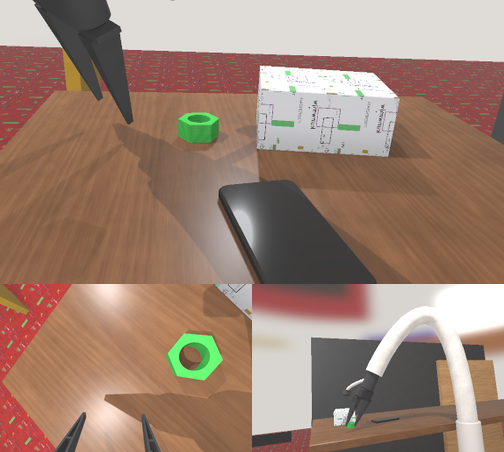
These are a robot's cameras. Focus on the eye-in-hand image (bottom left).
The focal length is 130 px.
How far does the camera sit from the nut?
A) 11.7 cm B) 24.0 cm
A
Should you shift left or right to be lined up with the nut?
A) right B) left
A
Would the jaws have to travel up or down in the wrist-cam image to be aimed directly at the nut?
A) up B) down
A
